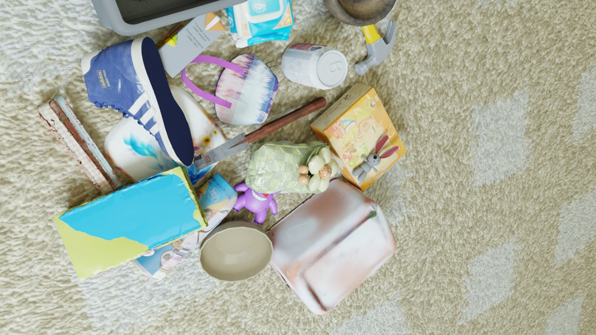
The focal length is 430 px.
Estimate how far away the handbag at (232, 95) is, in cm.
79.0
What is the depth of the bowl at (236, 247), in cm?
89.0
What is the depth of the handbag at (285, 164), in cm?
84.1
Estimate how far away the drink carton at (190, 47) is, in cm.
72.5
